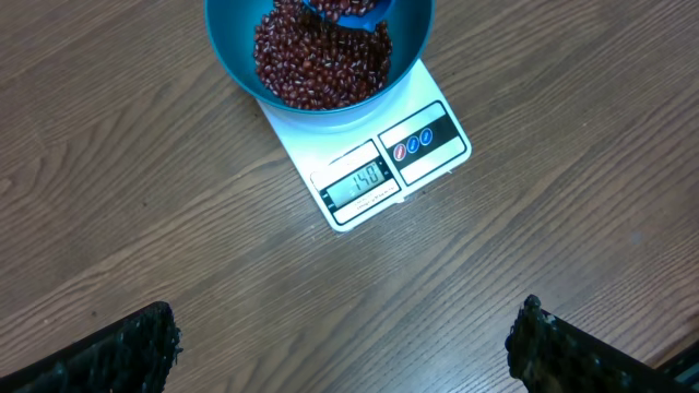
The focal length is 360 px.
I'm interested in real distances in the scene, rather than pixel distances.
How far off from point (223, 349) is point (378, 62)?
0.302 metres

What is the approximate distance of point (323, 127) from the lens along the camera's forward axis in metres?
0.327

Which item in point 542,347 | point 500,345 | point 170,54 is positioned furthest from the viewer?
point 170,54

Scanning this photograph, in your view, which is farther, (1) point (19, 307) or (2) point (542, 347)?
(1) point (19, 307)

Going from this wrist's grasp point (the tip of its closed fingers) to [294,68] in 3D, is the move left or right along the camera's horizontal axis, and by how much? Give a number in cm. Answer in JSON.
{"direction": "left", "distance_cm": 4.6}

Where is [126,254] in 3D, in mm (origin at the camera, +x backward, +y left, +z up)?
(-345, 220, -56)

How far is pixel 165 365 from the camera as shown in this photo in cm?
9.2

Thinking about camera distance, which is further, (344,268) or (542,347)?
(344,268)

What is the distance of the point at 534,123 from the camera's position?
351 mm

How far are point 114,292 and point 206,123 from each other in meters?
0.187

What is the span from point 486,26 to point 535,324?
35.2cm

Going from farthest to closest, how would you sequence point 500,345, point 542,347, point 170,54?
point 170,54 > point 500,345 > point 542,347

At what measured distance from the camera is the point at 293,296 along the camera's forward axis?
0.341 m

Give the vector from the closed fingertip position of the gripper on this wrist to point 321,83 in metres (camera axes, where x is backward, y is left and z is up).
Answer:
(-0.199, 0.023, 0.128)

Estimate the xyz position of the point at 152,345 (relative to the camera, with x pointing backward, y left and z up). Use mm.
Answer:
(-85, 48, -36)

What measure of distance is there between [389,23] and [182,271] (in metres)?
0.304

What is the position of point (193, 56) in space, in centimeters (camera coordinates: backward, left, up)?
(-36.0, 16.0, 14.5)

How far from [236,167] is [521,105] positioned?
291 mm

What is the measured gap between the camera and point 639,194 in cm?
34.5

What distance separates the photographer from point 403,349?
1.104 feet

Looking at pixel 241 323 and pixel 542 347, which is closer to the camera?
pixel 542 347

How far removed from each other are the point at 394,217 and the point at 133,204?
25.8 cm

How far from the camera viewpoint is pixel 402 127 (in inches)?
13.04

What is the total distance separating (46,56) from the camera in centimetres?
36.2

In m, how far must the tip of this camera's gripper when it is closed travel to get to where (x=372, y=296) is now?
0.254

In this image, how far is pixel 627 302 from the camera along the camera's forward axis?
33.8 centimetres

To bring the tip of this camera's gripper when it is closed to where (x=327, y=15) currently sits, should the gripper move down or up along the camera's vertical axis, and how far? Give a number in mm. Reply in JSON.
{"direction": "up", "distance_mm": 154}
